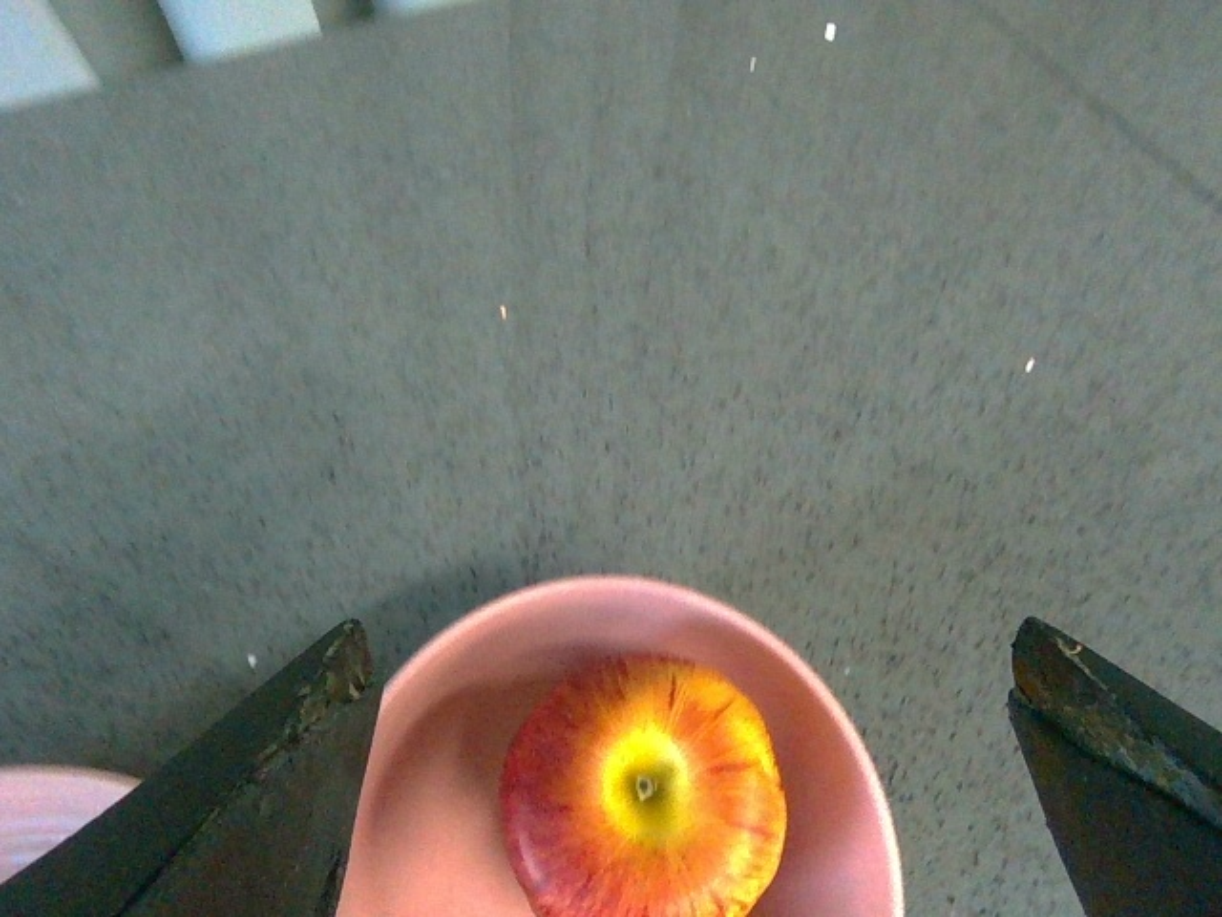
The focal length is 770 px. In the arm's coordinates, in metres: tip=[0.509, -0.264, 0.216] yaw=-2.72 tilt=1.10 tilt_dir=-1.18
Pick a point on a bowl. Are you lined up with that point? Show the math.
Bowl: pixel (426, 854)
Where the gripper would land, going straight down: (615, 765)
Gap right in the image ≈ -0.045 m
Gap up in the image ≈ -0.014 m
Image right, in the arm's axes = (cos(yaw), sin(yaw)) = (cos(-2.72), sin(-2.72)) = (-0.912, -0.409)
Image up, in the arm's axes = (-sin(yaw), cos(yaw)) = (0.409, -0.912)
Move = gap right × image right + gap up × image up = -0.045 × (-0.912, -0.409) + (-0.014) × (0.409, -0.912) = (0.035, 0.031) m
Target = tip + move = (0.509, -0.264) + (0.035, 0.031) = (0.544, -0.233) m
Length of the move = √(0.035² + 0.031²) = 0.047 m
Lined up (within 0.02 m)? 0.047 ≥ 0.02, so no
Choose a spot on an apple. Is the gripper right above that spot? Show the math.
Apple: pixel (642, 797)
Where the gripper would land, going straight down: (615, 765)
Gap right in the image ≈ 0.006 m
Gap up in the image ≈ -0.007 m
Image right, in the arm's axes = (cos(yaw), sin(yaw)) = (cos(-2.72), sin(-2.72)) = (-0.912, -0.409)
Image up, in the arm's axes = (-sin(yaw), cos(yaw)) = (0.409, -0.912)
Move = gap right × image right + gap up × image up = 0.006 × (-0.912, -0.409) + (-0.007) × (0.409, -0.912) = (-0.008, 0.004) m
Target = tip + move = (0.509, -0.264) + (-0.008, 0.004) = (0.501, -0.260) m
Length of the move = √((-0.008)² + 0.004²) = 0.009 m
Lined up (within 0.02 m)? 0.009 < 0.02, so yes
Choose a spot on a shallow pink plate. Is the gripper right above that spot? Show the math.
Shallow pink plate: pixel (48, 803)
Where the gripper would land, going straight down: (615, 765)
Gap right in the image ≈ -0.142 m
Gap up in the image ≈ -0.006 m
Image right, in the arm's axes = (cos(yaw), sin(yaw)) = (cos(-2.72), sin(-2.72)) = (-0.912, -0.409)
Image up, in the arm's axes = (-sin(yaw), cos(yaw)) = (0.409, -0.912)
Move = gap right × image right + gap up × image up = -0.142 × (-0.912, -0.409) + (-0.006) × (0.409, -0.912) = (0.127, 0.064) m
Target = tip + move = (0.509, -0.264) + (0.127, 0.064) = (0.636, -0.200) m
Length of the move = √(0.127² + 0.064²) = 0.142 m
Lined up (within 0.02 m)? 0.142 ≥ 0.02, so no
